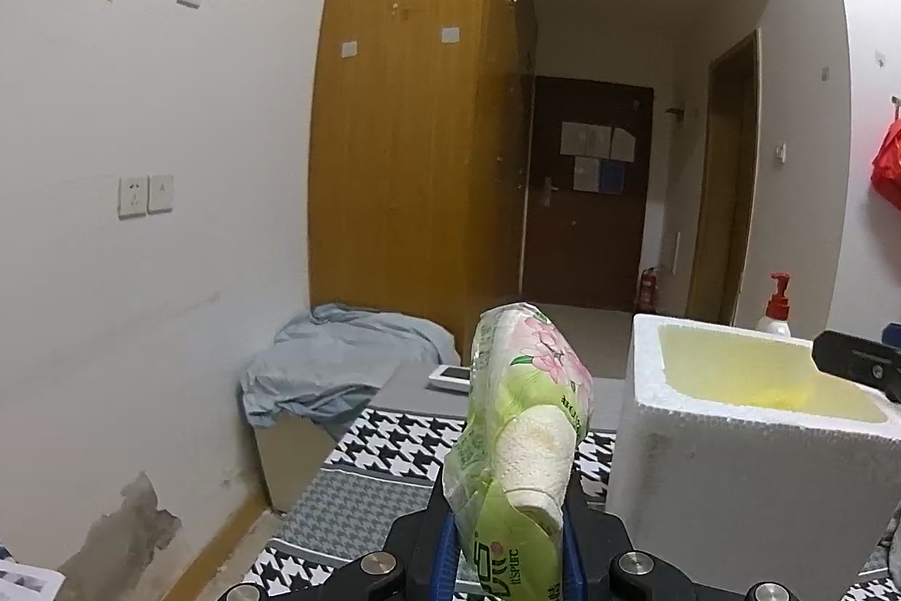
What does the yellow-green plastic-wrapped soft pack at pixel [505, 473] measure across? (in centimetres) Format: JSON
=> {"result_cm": 3.0}
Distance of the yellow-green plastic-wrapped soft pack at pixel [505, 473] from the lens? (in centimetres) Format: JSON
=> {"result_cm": 9.6}
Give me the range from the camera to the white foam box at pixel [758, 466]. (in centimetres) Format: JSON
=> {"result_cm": 19.0}
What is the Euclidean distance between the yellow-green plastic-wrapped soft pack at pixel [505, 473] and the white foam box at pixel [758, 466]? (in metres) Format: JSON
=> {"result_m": 0.156}
